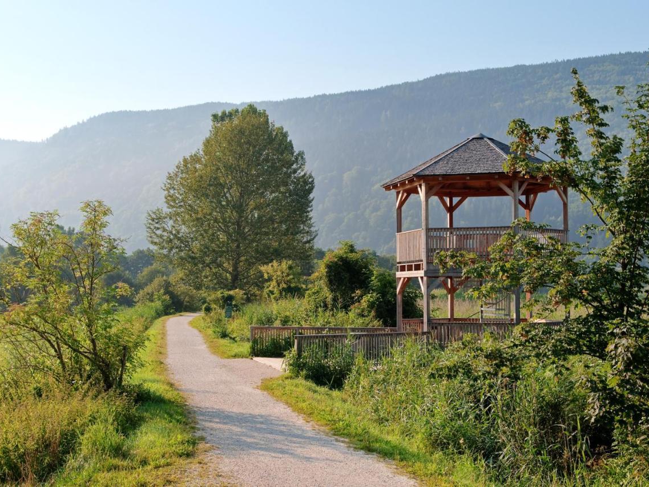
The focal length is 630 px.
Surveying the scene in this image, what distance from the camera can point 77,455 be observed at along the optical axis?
7757mm

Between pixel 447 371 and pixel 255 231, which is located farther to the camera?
pixel 255 231

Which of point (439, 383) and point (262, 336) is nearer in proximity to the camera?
point (439, 383)

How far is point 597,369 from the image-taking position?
30.5ft

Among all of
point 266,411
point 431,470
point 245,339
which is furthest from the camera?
point 245,339

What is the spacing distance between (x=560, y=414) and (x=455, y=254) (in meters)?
2.81

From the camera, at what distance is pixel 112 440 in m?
7.94

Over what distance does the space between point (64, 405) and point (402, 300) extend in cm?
1376

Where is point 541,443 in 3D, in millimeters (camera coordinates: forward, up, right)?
(8833, -2824, 3056)

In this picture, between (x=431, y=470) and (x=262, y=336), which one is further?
(x=262, y=336)

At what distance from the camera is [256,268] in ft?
148

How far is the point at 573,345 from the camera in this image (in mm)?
8255

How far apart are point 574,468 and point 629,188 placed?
385cm

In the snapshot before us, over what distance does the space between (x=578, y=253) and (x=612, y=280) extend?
655 millimetres

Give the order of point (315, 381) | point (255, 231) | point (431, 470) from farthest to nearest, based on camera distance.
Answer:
point (255, 231)
point (315, 381)
point (431, 470)

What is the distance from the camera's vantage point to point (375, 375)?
11744mm

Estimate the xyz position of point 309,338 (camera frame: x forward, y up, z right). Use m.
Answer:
(14.42, -2.18, -0.34)

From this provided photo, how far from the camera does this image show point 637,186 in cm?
828

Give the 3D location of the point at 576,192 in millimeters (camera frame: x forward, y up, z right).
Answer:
(9334, 765, 3756)

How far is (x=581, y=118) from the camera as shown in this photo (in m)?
9.21

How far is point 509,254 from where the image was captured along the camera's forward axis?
10.5 metres

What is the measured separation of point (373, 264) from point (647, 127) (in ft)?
55.1

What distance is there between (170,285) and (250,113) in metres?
16.5
